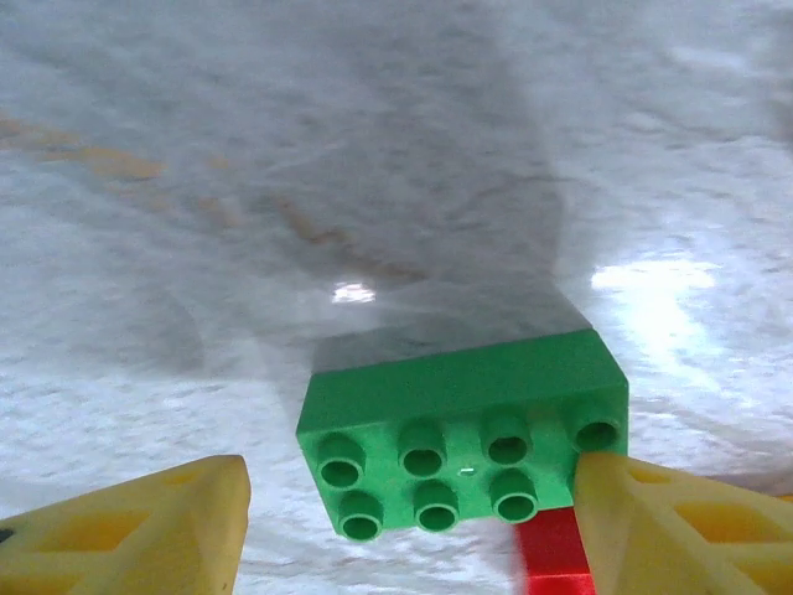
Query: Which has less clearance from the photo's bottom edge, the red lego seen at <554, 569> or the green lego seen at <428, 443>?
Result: The red lego
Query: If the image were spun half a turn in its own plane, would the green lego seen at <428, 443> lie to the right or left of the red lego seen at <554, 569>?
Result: Right
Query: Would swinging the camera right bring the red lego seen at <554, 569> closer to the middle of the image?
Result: Yes
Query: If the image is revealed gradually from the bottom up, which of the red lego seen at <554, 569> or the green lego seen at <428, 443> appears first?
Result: The red lego
